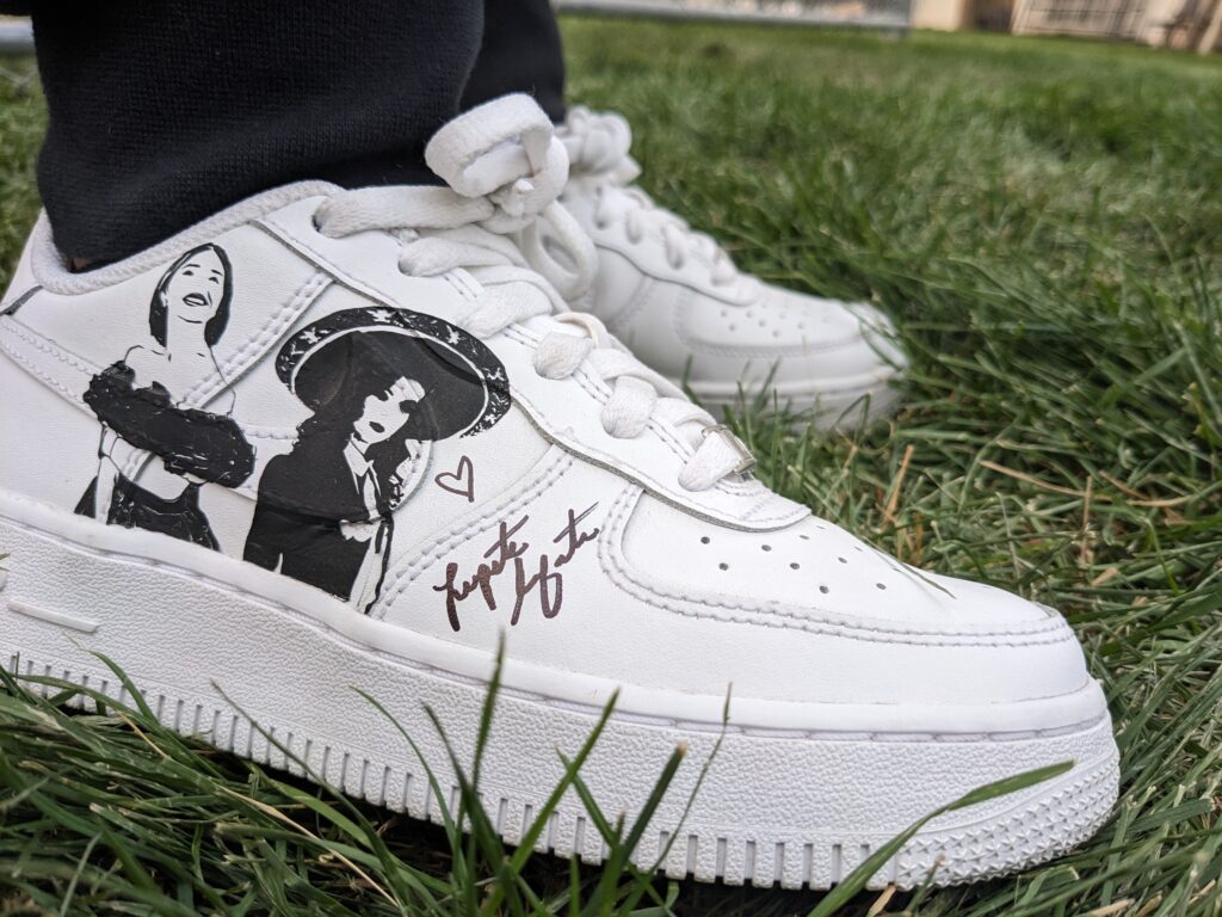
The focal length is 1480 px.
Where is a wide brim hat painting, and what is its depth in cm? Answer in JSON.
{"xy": [394, 358], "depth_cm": 35.1}
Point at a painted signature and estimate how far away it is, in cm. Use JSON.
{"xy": [520, 566], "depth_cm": 34.1}
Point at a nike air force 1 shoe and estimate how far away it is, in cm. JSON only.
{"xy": [716, 301], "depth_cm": 54.0}
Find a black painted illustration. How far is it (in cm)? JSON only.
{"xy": [164, 411], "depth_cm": 35.9}
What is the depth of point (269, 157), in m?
0.36
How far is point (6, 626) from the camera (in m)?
0.37
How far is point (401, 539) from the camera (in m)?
0.35
